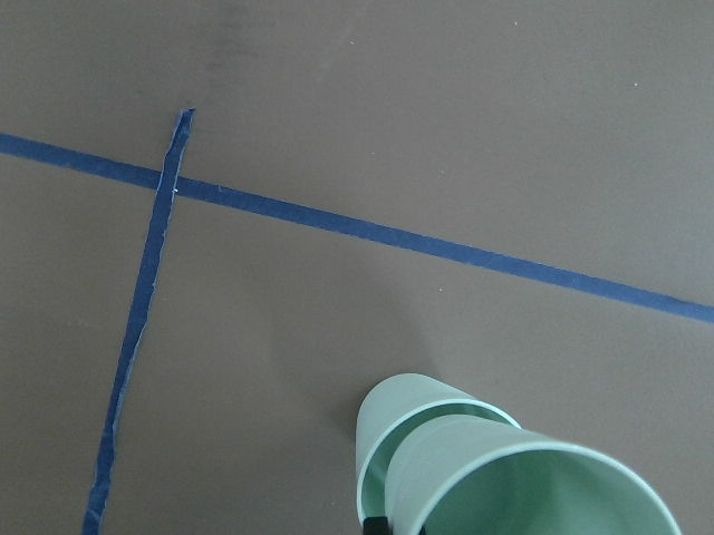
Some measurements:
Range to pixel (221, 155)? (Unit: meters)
0.270 m.
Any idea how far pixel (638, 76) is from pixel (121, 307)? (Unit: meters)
Looks like 0.313 m.
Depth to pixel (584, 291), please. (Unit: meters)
Somewhere near 0.300 m.
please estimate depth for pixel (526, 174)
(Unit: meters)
Approximately 0.291 m.
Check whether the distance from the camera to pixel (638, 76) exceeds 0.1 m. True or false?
True
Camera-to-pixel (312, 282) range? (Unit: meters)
Pixel (312, 282) sits about 0.279 m away.
